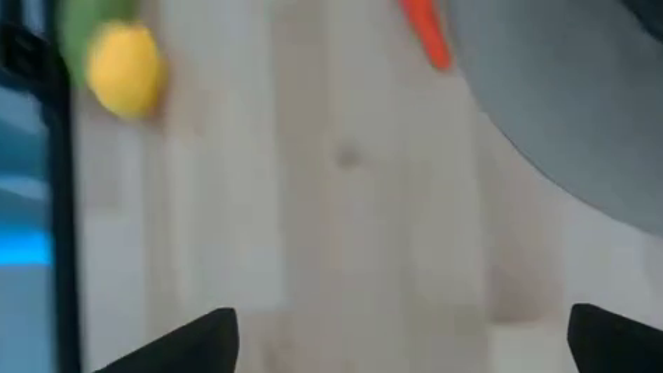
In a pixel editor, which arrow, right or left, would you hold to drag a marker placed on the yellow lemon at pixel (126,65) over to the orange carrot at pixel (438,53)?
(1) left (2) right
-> 2
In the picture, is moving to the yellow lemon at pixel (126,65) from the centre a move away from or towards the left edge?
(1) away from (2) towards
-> 2
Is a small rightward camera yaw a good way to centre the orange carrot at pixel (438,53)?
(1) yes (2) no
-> 1
